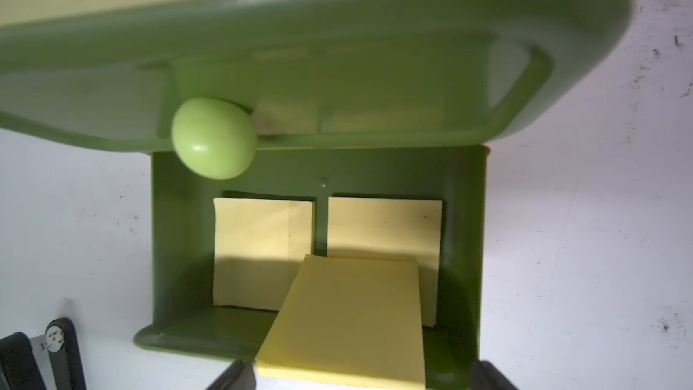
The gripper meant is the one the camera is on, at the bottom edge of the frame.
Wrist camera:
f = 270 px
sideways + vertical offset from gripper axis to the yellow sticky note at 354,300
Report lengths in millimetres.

Move the gripper 1 millimetre left and 25 millimetres down.

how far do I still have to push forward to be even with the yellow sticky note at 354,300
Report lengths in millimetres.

The yellow sticky note at 354,300 is 63 millimetres ahead.

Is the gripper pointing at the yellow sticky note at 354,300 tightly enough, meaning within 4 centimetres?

Yes

